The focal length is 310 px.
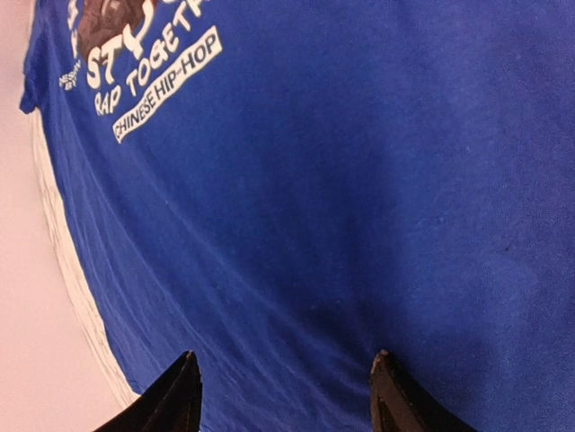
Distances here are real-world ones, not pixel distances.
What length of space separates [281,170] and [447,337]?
73mm

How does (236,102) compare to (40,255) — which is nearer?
(236,102)

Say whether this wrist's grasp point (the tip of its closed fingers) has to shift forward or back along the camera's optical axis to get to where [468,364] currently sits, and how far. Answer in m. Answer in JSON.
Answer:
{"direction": "back", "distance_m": 0.020}

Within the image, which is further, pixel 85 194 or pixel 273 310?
pixel 85 194

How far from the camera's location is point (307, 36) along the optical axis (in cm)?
7.9

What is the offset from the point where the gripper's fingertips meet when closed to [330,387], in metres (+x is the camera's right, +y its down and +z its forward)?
(0.018, 0.018, 0.015)

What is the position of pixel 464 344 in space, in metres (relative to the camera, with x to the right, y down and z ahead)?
(0.052, 0.038, 0.073)

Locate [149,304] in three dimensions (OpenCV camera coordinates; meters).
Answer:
(-0.090, 0.062, 0.184)

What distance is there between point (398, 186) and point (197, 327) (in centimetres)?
12.9

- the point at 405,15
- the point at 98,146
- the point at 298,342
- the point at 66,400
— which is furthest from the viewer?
the point at 66,400

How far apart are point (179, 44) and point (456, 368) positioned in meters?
0.157

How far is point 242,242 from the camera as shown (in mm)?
116

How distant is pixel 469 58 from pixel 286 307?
0.327 ft

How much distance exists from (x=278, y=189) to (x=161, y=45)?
89 millimetres

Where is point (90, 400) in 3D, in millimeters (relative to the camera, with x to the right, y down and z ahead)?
(-339, 329, 388)

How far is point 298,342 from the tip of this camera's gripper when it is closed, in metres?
0.020

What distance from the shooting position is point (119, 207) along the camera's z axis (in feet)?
0.580

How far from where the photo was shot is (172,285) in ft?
0.519

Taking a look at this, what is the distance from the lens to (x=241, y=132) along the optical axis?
0.102 m

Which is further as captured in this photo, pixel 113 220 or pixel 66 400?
pixel 66 400

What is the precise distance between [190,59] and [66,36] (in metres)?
0.205

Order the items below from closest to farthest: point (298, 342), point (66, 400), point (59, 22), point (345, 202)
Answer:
point (345, 202), point (298, 342), point (59, 22), point (66, 400)

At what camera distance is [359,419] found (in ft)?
0.336

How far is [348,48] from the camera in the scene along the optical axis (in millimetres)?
74

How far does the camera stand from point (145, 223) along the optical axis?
0.529ft

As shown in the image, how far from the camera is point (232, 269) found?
124mm

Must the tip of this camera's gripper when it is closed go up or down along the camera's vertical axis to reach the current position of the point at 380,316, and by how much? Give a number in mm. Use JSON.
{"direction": "up", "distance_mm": 20}
